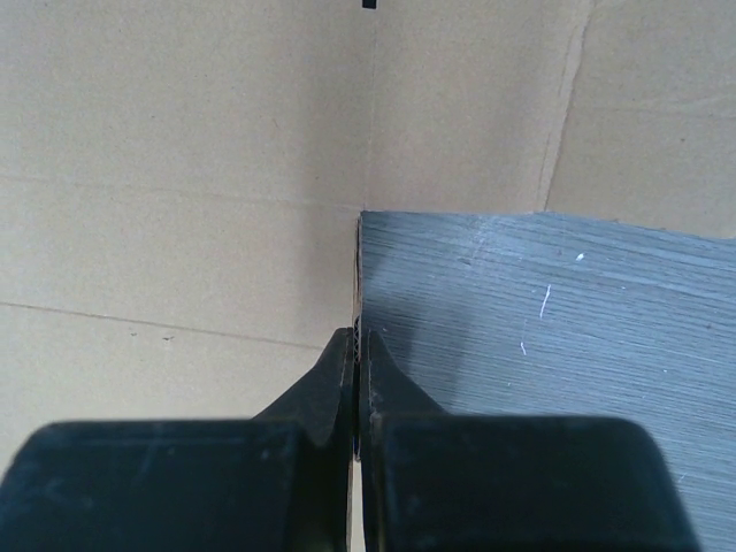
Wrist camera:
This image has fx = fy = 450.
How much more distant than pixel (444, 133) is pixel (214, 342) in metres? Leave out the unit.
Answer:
0.052
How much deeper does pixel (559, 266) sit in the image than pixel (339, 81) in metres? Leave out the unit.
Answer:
0.035
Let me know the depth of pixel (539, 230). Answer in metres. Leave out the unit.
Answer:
0.188
